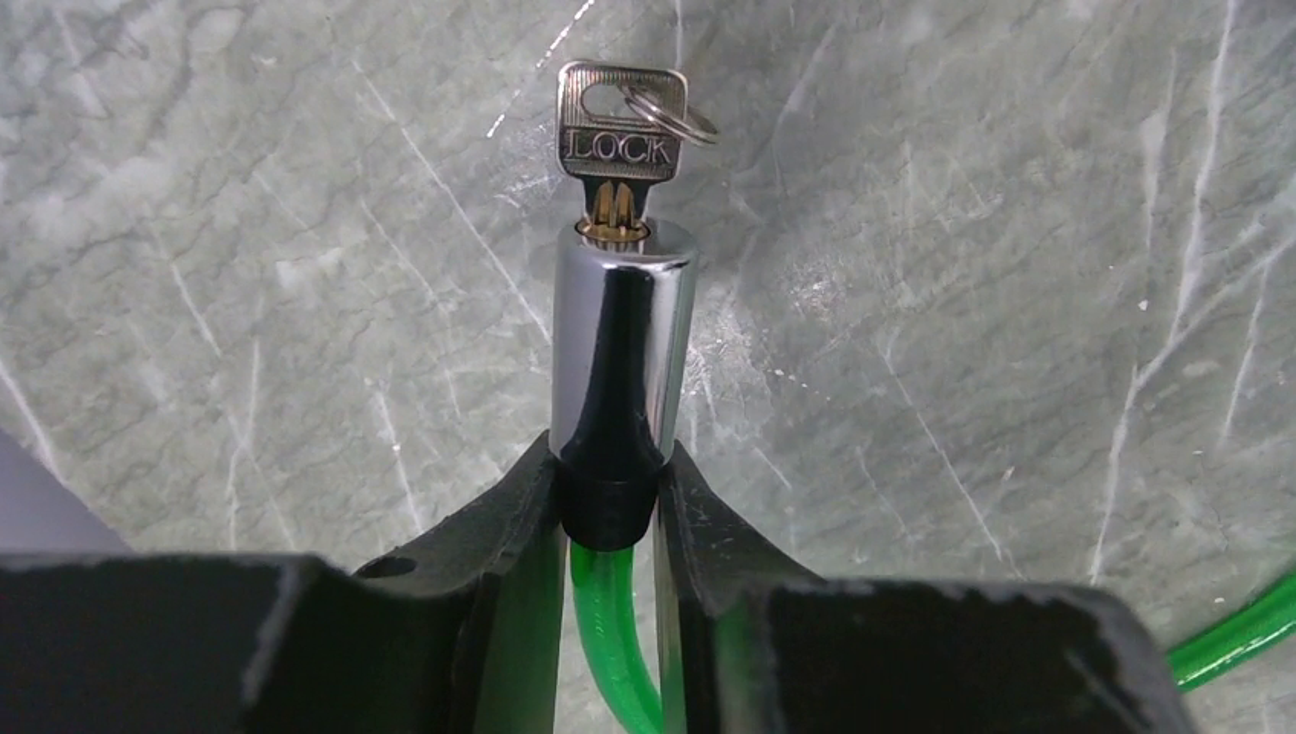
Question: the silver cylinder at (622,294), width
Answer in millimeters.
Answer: ~22 millimeters

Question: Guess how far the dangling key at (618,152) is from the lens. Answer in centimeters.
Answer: ~10.3 centimeters

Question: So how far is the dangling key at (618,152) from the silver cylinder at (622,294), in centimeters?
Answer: ~2.2 centimeters

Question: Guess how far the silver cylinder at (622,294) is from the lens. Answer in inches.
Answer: ~4.0 inches

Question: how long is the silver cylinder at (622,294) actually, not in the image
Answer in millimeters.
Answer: ~39 millimeters

